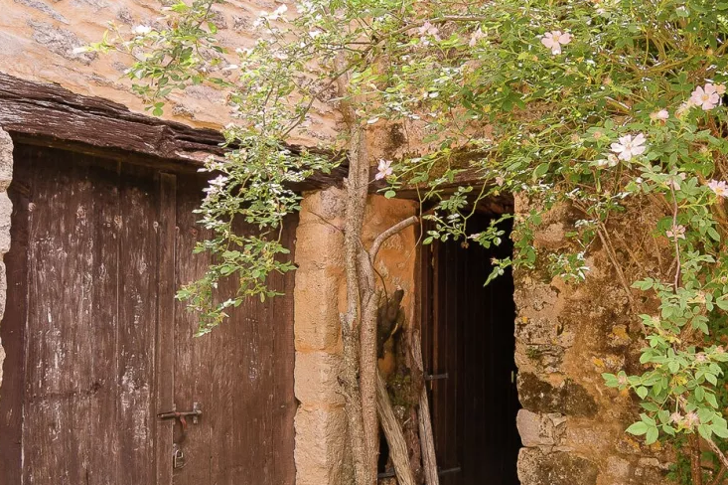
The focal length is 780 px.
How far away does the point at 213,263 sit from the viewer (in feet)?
11.6

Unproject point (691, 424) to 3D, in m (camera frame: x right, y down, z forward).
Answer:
(0.67, 0.37, 1.49)

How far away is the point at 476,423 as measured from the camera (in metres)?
4.44

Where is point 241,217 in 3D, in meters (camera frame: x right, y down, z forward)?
(-0.52, -0.10, 3.59)

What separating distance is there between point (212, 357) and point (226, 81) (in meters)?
1.24

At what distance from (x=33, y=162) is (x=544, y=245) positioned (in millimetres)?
2005

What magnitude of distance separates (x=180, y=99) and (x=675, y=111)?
2.03 m

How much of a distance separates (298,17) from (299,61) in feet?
0.65

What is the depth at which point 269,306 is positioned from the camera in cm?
371

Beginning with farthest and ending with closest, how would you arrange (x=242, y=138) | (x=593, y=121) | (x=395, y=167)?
(x=395, y=167) > (x=242, y=138) > (x=593, y=121)

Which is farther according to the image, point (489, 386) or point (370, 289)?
point (489, 386)

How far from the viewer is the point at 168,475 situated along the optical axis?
338cm

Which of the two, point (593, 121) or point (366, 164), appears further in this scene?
point (366, 164)

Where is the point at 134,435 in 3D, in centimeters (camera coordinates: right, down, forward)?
(-91, 79, 330)

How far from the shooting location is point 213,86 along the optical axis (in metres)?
3.26

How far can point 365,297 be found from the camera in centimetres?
353

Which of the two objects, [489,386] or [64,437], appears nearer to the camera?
[64,437]

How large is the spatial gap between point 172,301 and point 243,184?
0.58 m

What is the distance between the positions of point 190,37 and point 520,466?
220 centimetres

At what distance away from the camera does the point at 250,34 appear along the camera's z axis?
3.49 meters

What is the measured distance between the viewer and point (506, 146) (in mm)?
2508

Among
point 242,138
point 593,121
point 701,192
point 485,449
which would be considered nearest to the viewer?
point 701,192

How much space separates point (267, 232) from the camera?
368 cm
